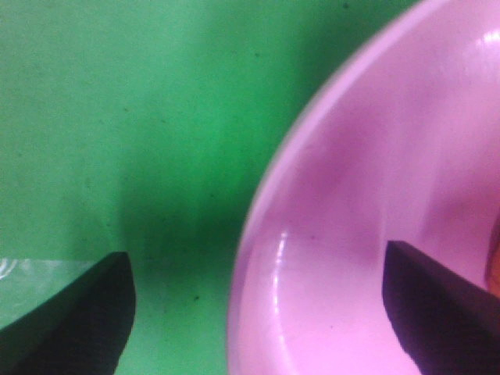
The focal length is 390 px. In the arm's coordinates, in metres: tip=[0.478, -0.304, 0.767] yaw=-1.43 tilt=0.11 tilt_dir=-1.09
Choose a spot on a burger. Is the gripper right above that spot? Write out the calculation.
Burger: at (494, 262)
Spot straight below the gripper: (247, 261)
Error right in the picture ≈ 0.087 m
Error up in the picture ≈ -0.004 m
Picture right, in the arm's axes = (cos(yaw), sin(yaw)) = (cos(-1.43), sin(-1.43)) = (0.140, -0.990)
Picture up, in the arm's axes = (-sin(yaw), cos(yaw)) = (0.990, 0.140)
Move = error right × picture right + error up × picture up = 0.087 × (0.140, -0.990) + (-0.004) × (0.990, 0.140) = (0.008, -0.087) m
Target = tip + move = (0.478, -0.304) + (0.008, -0.087) = (0.486, -0.391) m
Length of the move = √(0.008² + (-0.087)²) = 0.087 m
Lined up (within 0.02 m)? 0.087 ≥ 0.02, so no
